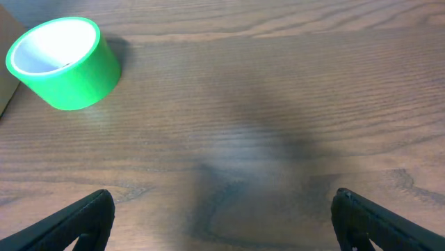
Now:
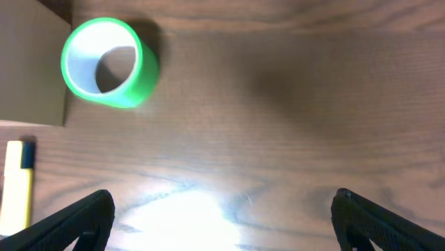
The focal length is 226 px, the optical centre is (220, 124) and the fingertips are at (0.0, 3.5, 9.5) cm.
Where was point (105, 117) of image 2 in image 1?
[49, 120]
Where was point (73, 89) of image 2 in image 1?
[12, 71]
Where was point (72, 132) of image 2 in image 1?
[2, 140]
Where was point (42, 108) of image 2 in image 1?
out of view
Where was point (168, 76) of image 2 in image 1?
[130, 79]
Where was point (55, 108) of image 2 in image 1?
out of view
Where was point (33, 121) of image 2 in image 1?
out of view
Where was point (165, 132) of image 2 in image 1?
[118, 131]
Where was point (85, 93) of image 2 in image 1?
[26, 74]
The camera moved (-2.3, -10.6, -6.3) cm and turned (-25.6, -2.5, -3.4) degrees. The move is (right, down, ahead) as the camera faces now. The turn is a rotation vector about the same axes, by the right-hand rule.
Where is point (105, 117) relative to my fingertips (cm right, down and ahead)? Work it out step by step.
Same point in image 1: (49, 120)
Lens distortion: small
Corrected for the turn = (49, 120) rotated by (25.6, 2.5, 3.4) degrees = (48, 1)
Shift in y = 1 - 117 = -116 px
Pixels from centre = 1 - 124 = -123 px
Depth = (focal length * move down - pixels from centre * move ahead) / shift = (226 * (-10.6) - (-123) * (-6.3)) / (-116) = (-2395.6 - 774.9) / (-116) = -3170.5 / (-116) = 27.3 cm
Right of the camera = (x - centre x) * depth / focal length = (105 - 220) * 27.3 / 226 = -13.9 cm
Down from the camera = (y - centre y) * depth / focal length = (117 - 124) * 27.3 / 226 = -0.8 cm
From the fingertips = (right, down, depth) - fingertips = (-13.9, -0.8, 27.3) - (0.0, 3.5, 9.5) = (-13.9, -4.3, 17.8) cm
Between the fingers? no
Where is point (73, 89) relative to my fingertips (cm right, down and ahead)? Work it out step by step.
Same point in image 1: (12, 71)
Lens distortion: small
Corrected for the turn = (12, 71) rotated by (25.6, 2.5, 3.4) degrees = (-13, -68)
Shift in y = -68 - 89 = -157 px
Pixels from centre = -68 - 124 = -192 px
Depth = (focal length * move down - pixels from centre * move ahead) / shift = (226 * (-10.6) - (-192) * (-6.3)) / (-157) = (-2395.6 - 1209.6) / (-157) = -3605.2 / (-157) = 23.0 cm
Right of the camera = (x - centre x) * depth / focal length = (73 - 220) * 23.0 / 226 = -15.0 cm
Down from the camera = (y - centre y) * depth / focal length = (89 - 124) * 23.0 / 226 = -3.6 cm
From the fingertips = (right, down, depth) - fingertips = (-15.0, -3.6, 23.0) - (0.0, 3.5, 9.5) = (-15.0, -7.1, 13.5) cm
Between the fingers? no
